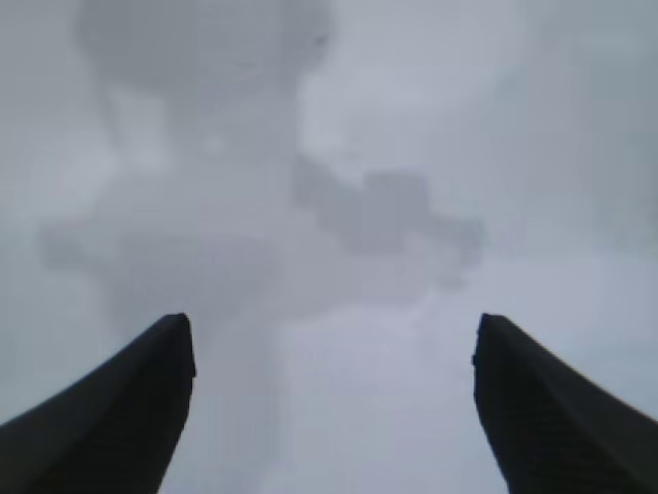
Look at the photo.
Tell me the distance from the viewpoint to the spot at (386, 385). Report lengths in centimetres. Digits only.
22.7
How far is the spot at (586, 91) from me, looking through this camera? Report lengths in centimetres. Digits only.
19.6
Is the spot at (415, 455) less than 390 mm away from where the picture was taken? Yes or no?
Yes.
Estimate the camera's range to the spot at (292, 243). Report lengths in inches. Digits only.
8.2
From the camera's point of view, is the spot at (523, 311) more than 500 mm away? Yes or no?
No.
